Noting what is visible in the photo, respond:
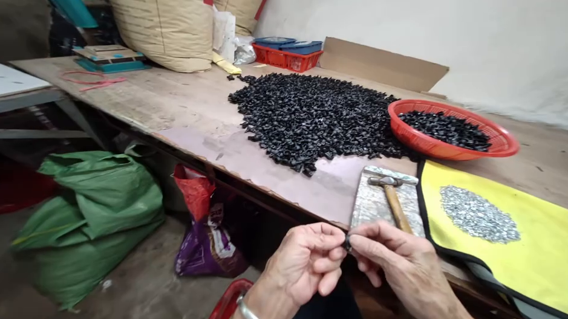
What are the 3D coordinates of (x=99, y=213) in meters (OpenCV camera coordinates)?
(-0.555, 0.206, 0.665)

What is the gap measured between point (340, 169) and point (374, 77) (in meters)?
0.84

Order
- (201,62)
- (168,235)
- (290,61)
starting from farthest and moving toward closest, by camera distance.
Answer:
(168,235) → (290,61) → (201,62)

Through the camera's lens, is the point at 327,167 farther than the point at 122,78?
No

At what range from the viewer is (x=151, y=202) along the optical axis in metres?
0.77

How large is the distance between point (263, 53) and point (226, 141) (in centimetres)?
77.1

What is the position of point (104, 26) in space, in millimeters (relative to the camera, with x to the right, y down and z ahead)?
(-1077, -1056, 1075)

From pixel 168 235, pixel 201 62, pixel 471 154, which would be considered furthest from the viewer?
pixel 168 235

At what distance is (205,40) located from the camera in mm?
694

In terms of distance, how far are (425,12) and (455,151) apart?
79.2cm

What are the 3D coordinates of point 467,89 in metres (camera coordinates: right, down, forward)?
(0.827, -0.413, 0.745)

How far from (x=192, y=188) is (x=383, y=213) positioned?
1.510 ft

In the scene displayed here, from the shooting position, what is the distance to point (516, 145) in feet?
1.35

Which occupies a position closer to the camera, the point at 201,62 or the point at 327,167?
the point at 327,167

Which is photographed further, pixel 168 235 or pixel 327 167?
pixel 168 235

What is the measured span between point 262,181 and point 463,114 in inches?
25.67

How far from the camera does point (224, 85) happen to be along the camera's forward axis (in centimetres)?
67.9

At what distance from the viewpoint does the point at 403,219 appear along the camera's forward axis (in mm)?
318

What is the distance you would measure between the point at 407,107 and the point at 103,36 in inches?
69.36

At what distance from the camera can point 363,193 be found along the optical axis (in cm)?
36.4

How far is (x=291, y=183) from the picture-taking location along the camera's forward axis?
0.38 meters

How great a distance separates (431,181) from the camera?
404 millimetres

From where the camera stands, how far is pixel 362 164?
0.44 meters
